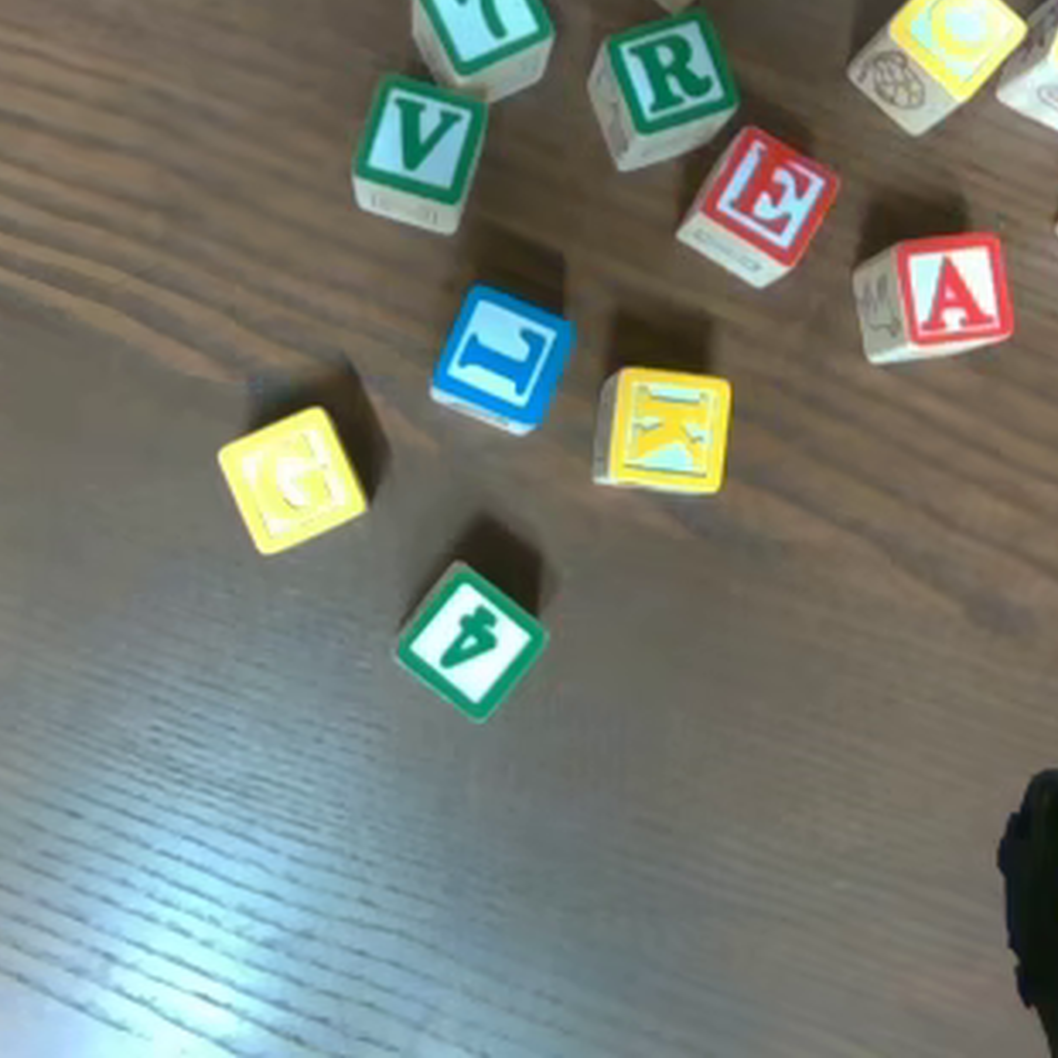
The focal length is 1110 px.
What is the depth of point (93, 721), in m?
0.310
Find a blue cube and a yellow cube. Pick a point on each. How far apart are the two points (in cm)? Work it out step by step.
Blue cube: pixel (503, 360), depth: about 29.1 cm
Yellow cube: pixel (291, 476), depth: about 28.7 cm
Offset in the image plane: about 6.3 cm
Depth offset = 29.1 - 28.7 = 0.4 cm
Total distance = sqrt(offset in the image plane^2 + depth offset^2) = sqrt(6.3^2 + 0.4^2) = 6.3 cm
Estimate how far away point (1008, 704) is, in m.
0.320
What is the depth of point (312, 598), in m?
0.315
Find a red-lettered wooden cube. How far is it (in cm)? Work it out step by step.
Location: (762, 206)
Opposite edges: (725, 268), (794, 150)
Apparent size = sqrt((794 - 725)^2 + (268 - 150)^2) = 137 px
Physical size: about 3.6 cm
Depth = focal length * physical size / apparent size = 1110 * 3.6 / 137 = 29.2 cm
